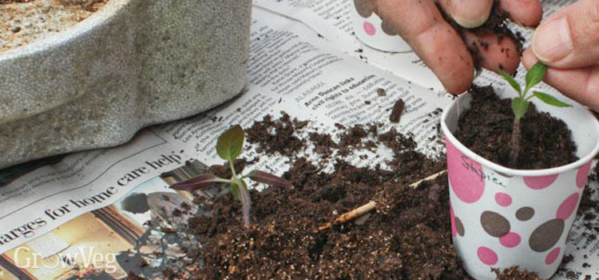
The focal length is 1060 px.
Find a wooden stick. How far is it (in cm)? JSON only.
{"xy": [370, 206], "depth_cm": 46.6}
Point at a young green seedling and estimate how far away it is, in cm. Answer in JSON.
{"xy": [236, 181], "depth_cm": 46.8}
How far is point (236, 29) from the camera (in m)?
0.530
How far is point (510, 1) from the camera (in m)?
0.466
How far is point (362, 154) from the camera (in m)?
0.512
